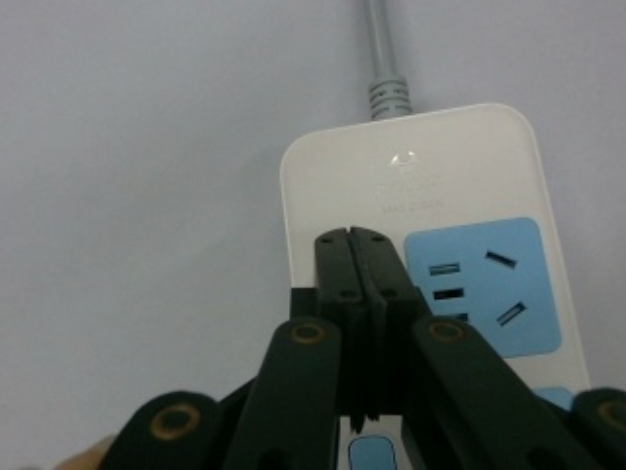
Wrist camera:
Input: what is distance of the surface at (16, 331) to the camera
(Unit: centimetres)
Output: 15.9 cm
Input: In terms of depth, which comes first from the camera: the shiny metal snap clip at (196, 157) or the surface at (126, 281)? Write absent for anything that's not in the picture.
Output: absent
Input: What's the distance from my viewpoint to the power strip at (447, 177) (centimetres)? Write absent for anything that's not in the picture.
Output: 11.6 cm
Input: Which is closest to the camera between the surface at (24, 102) and the blue socket at (484, 281)? Write absent for anything that's not in the picture.
Output: the blue socket at (484, 281)
